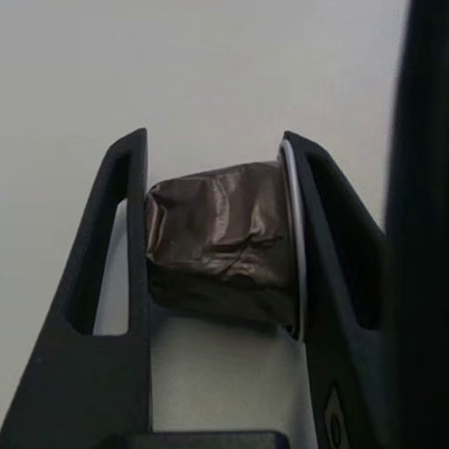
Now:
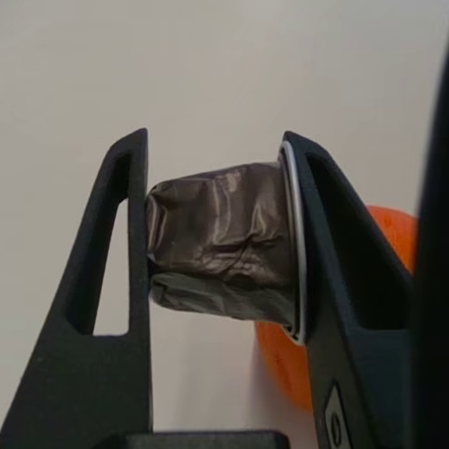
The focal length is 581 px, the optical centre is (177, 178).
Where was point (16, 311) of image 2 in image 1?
out of view
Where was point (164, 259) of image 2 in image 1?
on the gripper
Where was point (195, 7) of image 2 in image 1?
out of view
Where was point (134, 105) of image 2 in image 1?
out of view
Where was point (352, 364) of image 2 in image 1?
on the gripper
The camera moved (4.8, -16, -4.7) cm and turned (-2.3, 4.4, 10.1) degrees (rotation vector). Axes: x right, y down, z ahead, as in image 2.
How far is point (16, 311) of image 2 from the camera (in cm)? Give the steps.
Match in image 1: out of view, so can't triangulate
Depth ≈ 25.7 cm
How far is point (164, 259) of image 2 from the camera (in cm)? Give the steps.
Match in image 1: it moves with the camera, so can't triangulate
Depth ≈ 10.7 cm
